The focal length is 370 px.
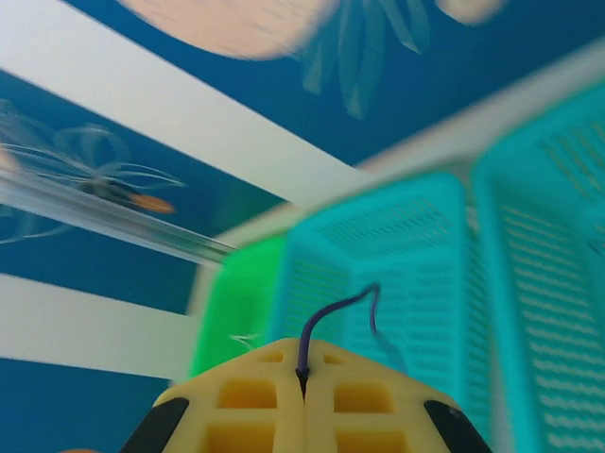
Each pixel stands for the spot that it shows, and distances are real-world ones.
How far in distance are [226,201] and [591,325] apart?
427 millimetres

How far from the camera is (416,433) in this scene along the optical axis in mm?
56

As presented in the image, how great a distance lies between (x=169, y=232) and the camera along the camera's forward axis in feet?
2.170

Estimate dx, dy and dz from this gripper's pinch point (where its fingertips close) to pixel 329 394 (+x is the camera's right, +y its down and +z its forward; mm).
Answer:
(4, -3, -28)

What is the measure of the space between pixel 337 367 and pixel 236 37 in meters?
0.260

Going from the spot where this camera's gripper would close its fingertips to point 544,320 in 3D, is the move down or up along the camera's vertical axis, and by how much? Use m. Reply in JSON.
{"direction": "down", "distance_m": 0.032}

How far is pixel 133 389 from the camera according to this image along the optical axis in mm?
588

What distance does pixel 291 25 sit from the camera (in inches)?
9.97

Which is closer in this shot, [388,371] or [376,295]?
[388,371]

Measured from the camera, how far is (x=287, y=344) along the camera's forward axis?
86mm

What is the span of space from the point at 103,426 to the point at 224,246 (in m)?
0.341

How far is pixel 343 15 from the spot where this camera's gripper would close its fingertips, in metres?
0.227

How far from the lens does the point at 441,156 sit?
361mm

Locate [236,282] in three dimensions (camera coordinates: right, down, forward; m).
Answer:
(-0.119, 0.105, 0.695)

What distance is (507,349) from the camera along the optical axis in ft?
0.781

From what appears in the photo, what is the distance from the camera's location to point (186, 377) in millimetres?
641

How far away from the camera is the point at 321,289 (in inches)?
19.72

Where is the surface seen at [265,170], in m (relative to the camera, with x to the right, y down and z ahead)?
(-0.041, -0.066, 0.435)

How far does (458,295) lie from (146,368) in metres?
0.529

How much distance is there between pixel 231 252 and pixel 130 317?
20.7cm

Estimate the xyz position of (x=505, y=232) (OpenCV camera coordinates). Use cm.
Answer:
(15.2, 0.5, 27.4)

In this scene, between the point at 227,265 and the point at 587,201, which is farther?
the point at 227,265

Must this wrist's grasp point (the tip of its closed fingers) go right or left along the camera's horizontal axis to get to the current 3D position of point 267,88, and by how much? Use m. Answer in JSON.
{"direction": "left", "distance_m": 0.030}

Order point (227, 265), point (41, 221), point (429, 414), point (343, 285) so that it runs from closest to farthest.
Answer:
point (429, 414)
point (343, 285)
point (41, 221)
point (227, 265)

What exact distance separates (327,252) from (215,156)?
19.7 cm

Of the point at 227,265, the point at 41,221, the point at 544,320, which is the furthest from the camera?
the point at 227,265

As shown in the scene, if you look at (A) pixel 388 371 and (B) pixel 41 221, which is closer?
(A) pixel 388 371
